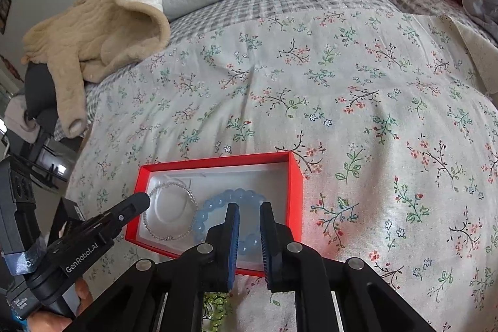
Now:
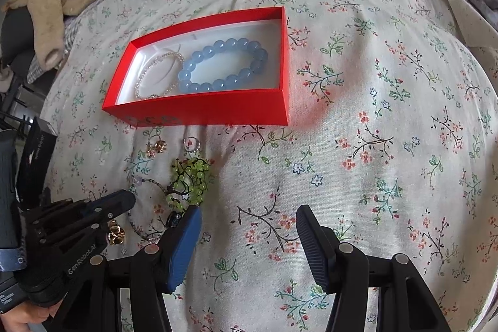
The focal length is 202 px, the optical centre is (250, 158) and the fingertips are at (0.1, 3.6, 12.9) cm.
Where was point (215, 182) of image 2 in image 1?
[233, 314]
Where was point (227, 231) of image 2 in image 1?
out of view
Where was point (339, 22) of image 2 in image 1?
[357, 127]
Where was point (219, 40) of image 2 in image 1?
[228, 188]
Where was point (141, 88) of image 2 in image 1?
[159, 223]
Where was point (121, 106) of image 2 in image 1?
[142, 243]
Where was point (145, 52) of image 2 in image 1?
[158, 178]
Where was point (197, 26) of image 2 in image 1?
[205, 165]
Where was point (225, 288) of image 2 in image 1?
out of view
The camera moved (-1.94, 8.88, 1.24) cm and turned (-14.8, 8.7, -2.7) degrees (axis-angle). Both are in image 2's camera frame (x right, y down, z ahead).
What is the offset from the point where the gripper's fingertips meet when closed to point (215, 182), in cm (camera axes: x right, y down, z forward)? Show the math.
Same point in image 1: (233, 314)
Lens distortion: too large to triangulate
Depth ≈ 17.1 cm
Right of the camera = (x - centre x) × depth / focal length = (215 - 250) × 17.1 / 202 = -3.0 cm
Down from the camera = (y - centre y) × depth / focal length = (182 - 158) × 17.1 / 202 = 2.0 cm
Offset = (right, down, depth) - fingertips = (-3.0, 2.0, 17.1) - (0.1, 3.6, 12.9) = (-3.1, -1.6, 4.2) cm
Between the fingers? no
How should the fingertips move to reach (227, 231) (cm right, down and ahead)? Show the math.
Same point in image 1: out of view, so can't triangulate
Depth ≈ 15.7 cm
Right of the camera ≈ -1.8 cm
Down from the camera ≈ 6.0 cm
Offset = (right, down, depth) - fingertips = (-1.8, 6.0, 15.7) - (0.1, 3.6, 12.9) = (-1.9, 2.4, 2.8) cm
Between the fingers? no
